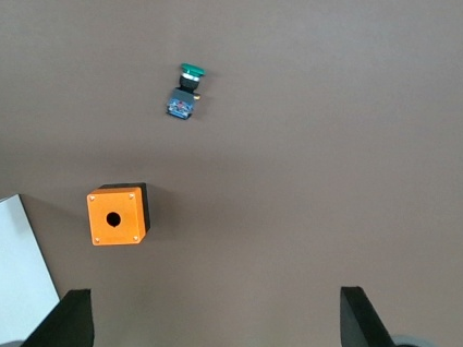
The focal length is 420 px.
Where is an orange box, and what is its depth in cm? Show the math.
Position in the image: (117, 207)
Endpoints: (89, 217), (148, 212)
Size in pixels = √((148 − 89)² + (217 − 212)²) = 59 px
Real size ≈ 8.5 cm
Depth = focal length × real size / size in pixels = 420 × 8.5 / 59 = 60.5 cm
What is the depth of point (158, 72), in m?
0.645
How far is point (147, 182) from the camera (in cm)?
67.0
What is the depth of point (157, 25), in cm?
63.5
